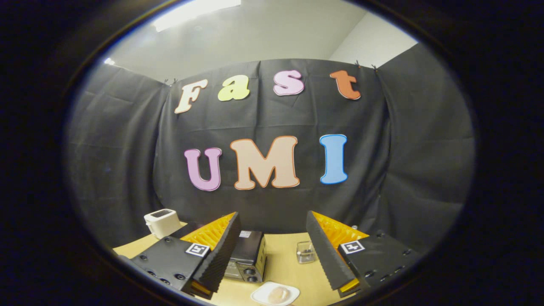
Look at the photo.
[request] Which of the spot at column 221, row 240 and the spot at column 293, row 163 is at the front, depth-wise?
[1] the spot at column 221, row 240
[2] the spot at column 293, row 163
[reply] [1] the spot at column 221, row 240
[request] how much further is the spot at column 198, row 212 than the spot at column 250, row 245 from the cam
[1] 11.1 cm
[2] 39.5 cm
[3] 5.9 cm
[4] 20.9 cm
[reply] [2] 39.5 cm
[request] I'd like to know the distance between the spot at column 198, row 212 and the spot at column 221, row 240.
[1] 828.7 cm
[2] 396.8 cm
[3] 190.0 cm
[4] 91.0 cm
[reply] [4] 91.0 cm
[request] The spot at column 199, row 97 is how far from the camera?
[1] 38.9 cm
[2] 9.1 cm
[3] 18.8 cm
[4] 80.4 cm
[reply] [4] 80.4 cm
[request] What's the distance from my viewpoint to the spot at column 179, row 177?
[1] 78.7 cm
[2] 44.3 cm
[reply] [1] 78.7 cm
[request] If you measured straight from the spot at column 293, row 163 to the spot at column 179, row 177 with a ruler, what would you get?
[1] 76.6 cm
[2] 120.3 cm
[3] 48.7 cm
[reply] [1] 76.6 cm
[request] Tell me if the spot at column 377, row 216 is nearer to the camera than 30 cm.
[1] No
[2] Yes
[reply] [1] No
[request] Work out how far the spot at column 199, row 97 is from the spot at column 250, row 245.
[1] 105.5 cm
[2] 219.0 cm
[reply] [1] 105.5 cm
